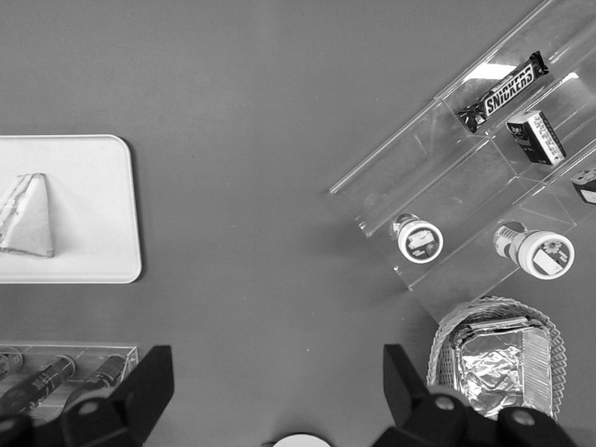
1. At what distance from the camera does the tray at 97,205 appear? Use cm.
63.1 cm
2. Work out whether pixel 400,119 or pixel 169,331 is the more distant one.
pixel 169,331
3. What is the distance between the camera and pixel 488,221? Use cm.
61.4 cm
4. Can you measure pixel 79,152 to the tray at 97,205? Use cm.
9.1 cm
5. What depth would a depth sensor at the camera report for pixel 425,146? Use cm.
59.2 cm
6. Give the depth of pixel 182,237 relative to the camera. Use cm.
63.9 cm
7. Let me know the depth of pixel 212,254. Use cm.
64.4 cm
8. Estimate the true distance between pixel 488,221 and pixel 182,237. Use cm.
51.6 cm
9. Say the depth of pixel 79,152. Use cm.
61.3 cm
